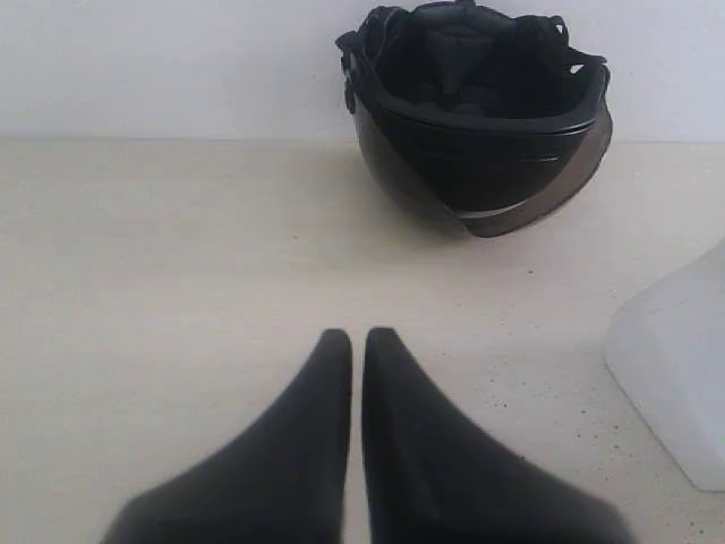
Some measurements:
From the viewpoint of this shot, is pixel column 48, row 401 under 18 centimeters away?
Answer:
No.
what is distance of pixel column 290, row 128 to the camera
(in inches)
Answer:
Approximately 27.0 inches.
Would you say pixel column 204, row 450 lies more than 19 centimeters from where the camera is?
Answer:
Yes.
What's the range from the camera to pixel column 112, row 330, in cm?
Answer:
Approximately 39.0 centimeters.
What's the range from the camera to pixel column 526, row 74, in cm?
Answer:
Approximately 56.8 centimeters.
